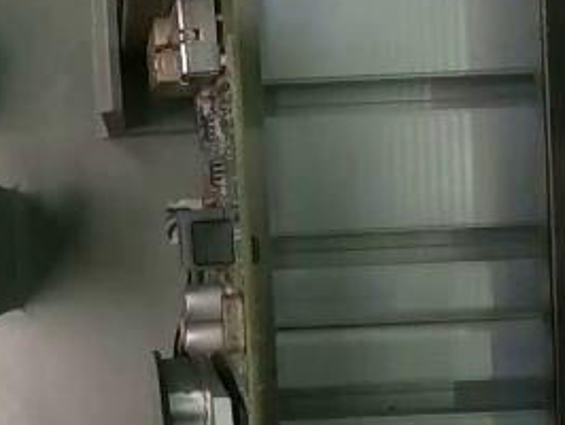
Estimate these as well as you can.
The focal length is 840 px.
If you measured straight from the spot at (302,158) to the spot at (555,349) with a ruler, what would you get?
They're about 8 cm apart.

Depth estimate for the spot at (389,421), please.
Looks like 22 cm.

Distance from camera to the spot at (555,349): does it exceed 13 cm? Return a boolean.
True

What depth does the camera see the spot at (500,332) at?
23 cm from the camera.

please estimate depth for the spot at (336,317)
I'd estimate 22 cm.

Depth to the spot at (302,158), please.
Somewhere near 22 cm.

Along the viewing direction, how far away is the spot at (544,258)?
About 23 cm from the camera.

